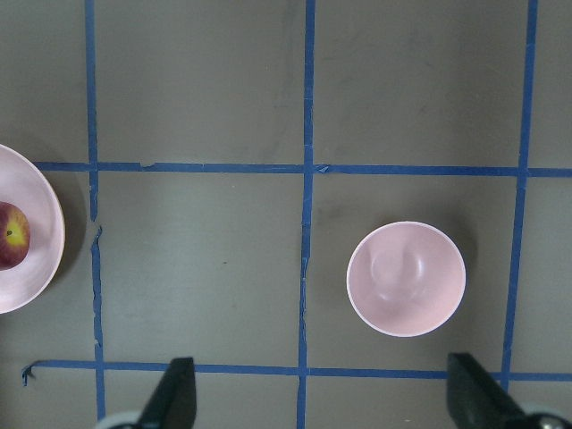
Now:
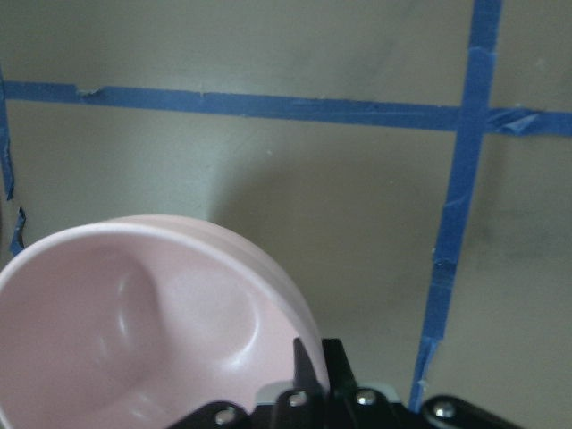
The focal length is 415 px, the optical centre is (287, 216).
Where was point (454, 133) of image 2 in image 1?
[303, 174]
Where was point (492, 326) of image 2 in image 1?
[327, 248]
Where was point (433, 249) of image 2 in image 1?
[301, 219]
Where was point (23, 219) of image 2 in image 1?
[101, 231]
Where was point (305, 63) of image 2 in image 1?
[246, 151]
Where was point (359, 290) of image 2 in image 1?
[275, 241]
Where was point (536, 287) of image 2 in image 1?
[340, 229]
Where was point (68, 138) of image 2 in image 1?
[133, 187]
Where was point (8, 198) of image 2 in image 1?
[94, 220]
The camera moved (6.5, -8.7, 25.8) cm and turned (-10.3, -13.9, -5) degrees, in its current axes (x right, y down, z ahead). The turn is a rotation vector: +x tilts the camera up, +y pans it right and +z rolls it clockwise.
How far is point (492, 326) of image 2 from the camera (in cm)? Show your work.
Same point in image 1: (327, 248)
Lens distortion: small
With the camera's turn undone = (327, 248) rotated by (10.3, 13.9, 5) degrees = (434, 181)
Shift in y = 181 − 326 = -145 px
Pixels from centre = 181 − 216 = -35 px
Depth = (focal length × move down − pixels from centre × move ahead) / shift = (415 × (-8.7) − (-35) × 25.8) / (-145) = (-3610.5 − (-903)) / (-145) = -2707.5 / (-145) = 18.7 cm
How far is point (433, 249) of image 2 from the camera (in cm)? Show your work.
Same point in image 1: (301, 219)
Lens distortion: small
With the camera's turn undone = (301, 219) rotated by (10.3, 13.9, 5) degrees = (409, 148)
Shift in y = 148 − 249 = -101 px
Pixels from centre = 148 − 216 = -68 px
Depth = (focal length × move down − pixels from centre × move ahead) / shift = (415 × (-8.7) − (-68) × 25.8) / (-101) = (-3610.5 − (-1754.4)) / (-101) = -1856.1 / (-101) = 18.4 cm
